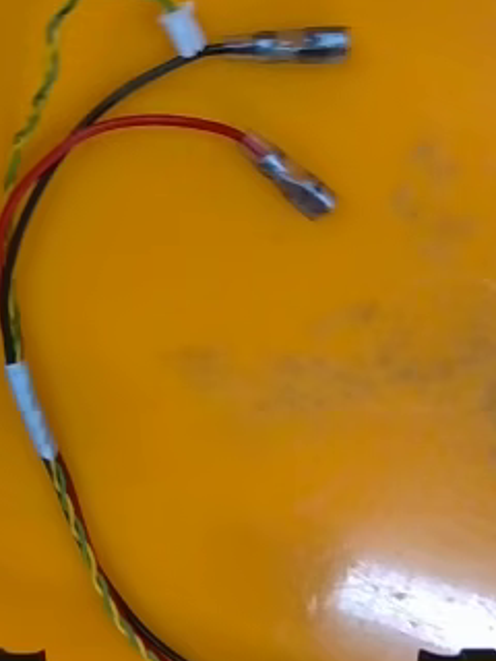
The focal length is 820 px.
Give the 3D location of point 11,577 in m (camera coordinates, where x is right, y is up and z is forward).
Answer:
(-0.056, -0.058, 0.196)

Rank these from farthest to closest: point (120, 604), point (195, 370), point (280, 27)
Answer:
point (120, 604)
point (195, 370)
point (280, 27)

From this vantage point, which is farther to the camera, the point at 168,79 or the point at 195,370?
the point at 195,370

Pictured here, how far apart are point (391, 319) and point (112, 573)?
0.294 ft

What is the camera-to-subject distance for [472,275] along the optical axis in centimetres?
16.7

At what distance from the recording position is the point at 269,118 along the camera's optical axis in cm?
15.3

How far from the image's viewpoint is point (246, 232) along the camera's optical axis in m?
0.16

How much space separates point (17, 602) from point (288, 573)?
6.6cm

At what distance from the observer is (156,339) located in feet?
0.56

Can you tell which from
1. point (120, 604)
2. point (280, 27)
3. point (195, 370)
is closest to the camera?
point (280, 27)

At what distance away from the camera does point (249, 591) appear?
0.20 m

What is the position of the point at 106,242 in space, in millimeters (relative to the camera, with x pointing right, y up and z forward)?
(-28, 18, 163)

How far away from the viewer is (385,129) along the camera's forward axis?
154mm

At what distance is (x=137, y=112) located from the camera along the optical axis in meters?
0.15

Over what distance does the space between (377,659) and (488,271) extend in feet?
0.34

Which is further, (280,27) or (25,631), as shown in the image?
(25,631)

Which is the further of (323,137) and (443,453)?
(443,453)

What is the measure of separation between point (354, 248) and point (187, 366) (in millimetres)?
43

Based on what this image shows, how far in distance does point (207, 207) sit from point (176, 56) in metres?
0.03

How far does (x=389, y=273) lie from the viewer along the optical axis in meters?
0.17

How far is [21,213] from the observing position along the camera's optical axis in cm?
15.8

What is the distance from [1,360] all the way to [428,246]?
3.62 inches

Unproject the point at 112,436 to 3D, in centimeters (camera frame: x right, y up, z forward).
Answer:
(-3.0, -2.3, 18.1)
